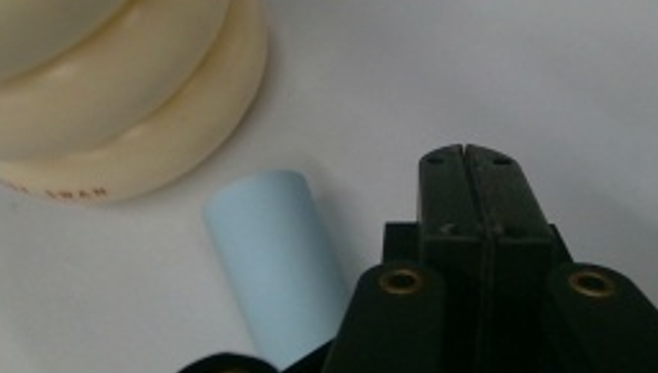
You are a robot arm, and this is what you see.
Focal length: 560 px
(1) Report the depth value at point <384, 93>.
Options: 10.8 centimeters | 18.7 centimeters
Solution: 18.7 centimeters
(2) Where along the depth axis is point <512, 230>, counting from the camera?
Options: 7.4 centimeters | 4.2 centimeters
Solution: 7.4 centimeters
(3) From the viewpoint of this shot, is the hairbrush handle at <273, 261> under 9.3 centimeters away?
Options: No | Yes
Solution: No
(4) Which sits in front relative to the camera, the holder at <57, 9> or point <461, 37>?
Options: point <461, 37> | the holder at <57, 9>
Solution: the holder at <57, 9>
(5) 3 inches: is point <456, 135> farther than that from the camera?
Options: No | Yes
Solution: Yes
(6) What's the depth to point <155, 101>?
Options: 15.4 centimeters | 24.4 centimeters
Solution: 15.4 centimeters
